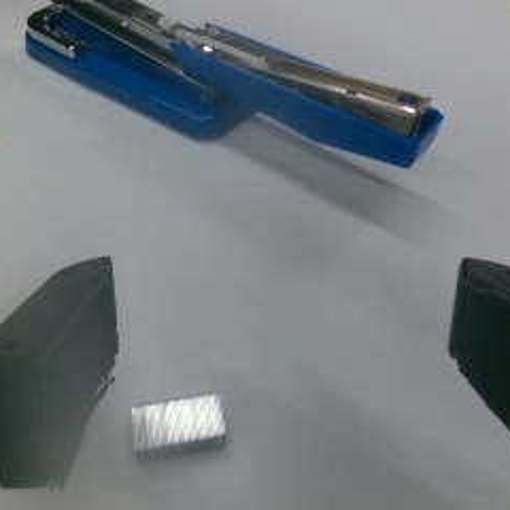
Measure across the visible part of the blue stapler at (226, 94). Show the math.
Real size ≈ 4.3 cm
Edge pixels: (212, 137), (245, 38)
Size in the image = √((245 - 212)² + (137 - 38)²) = 104 px
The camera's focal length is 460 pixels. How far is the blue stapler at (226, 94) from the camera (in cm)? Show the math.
Distance = focal length × real size / size in the image = 460 × 4.3 / 104 = 19.0 cm
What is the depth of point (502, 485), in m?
0.120
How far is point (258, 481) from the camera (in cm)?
11.9
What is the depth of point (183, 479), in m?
0.119
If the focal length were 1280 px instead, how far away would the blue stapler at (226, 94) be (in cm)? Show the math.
Distance = focal length × real size / size in the image = 1280 × 4.3 / 104 = 52.9 cm
